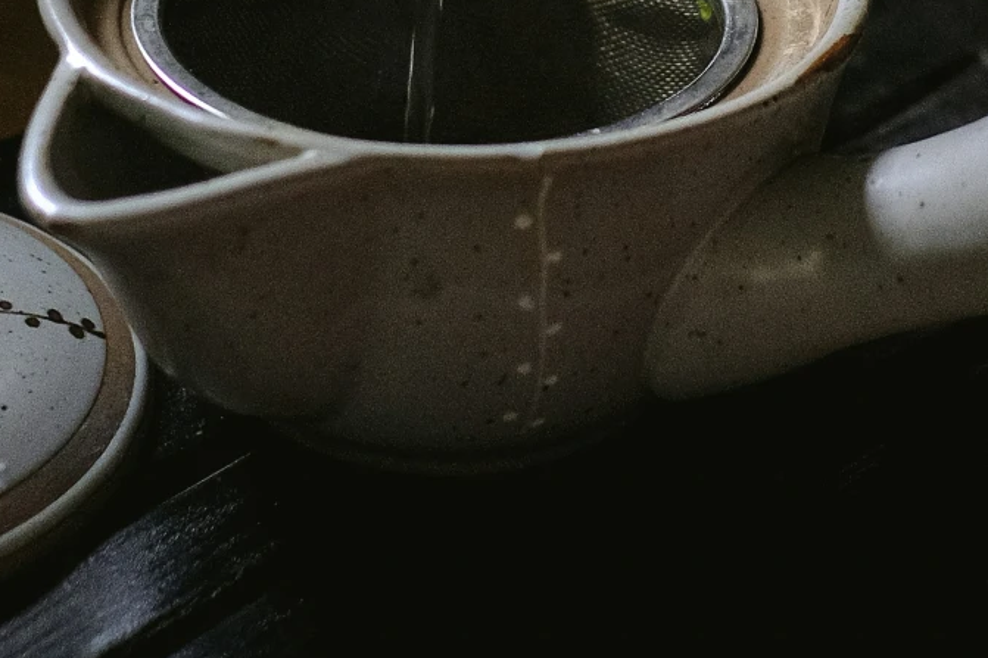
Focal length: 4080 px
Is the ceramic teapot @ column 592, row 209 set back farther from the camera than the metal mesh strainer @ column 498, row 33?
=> nope
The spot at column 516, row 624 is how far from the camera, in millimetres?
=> around 464 millimetres
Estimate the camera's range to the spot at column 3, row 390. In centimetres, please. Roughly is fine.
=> around 48 centimetres
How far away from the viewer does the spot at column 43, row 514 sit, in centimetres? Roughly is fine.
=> around 47 centimetres
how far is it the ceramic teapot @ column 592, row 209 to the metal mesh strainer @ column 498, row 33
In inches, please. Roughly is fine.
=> around 3 inches
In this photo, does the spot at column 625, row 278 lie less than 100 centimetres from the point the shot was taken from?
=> yep
